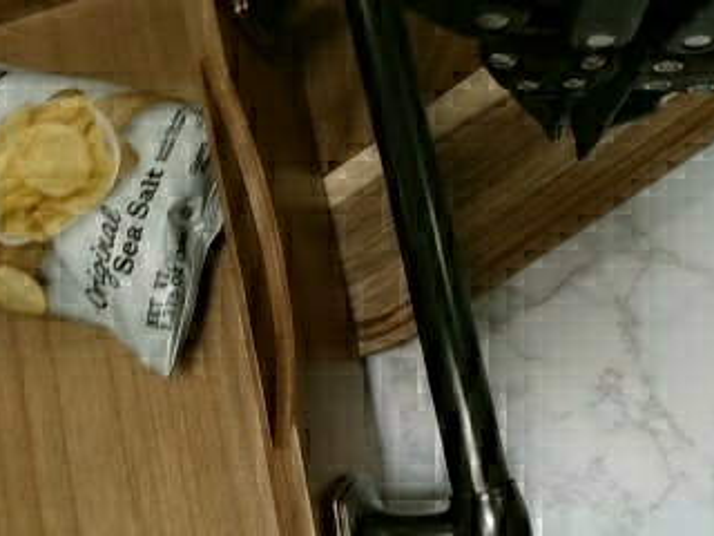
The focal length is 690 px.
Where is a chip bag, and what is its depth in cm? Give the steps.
Pixel: (90, 219)
Endpoints: (53, 313), (98, 83)
Span in the image = sqrt((98 - 53)^2 + (313 - 83)^2) = 234 px
True span: about 10.3 cm
Distance from the camera = focal length * true span / span in the image = 690 * 10.3 / 234 = 30.4 cm
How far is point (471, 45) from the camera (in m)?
0.330
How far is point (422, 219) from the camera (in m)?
0.257
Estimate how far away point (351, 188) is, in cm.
33.1
